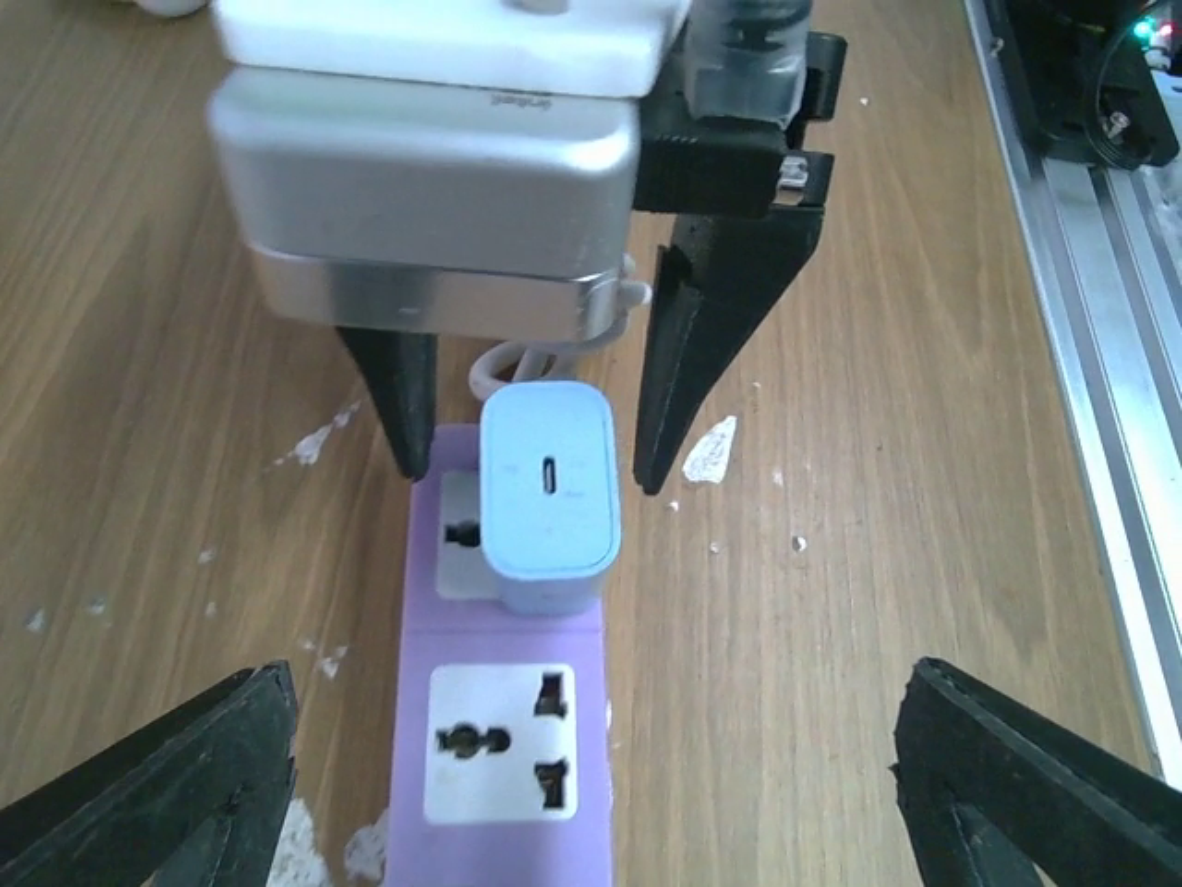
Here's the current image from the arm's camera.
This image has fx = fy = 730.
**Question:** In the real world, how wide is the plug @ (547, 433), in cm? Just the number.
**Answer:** 2.7

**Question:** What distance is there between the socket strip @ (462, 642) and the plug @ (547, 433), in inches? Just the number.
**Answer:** 2.3

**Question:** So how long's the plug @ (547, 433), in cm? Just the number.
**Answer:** 5.3

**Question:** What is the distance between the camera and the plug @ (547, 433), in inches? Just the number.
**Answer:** 5.9

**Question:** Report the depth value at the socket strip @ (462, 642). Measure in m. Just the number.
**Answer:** 0.172

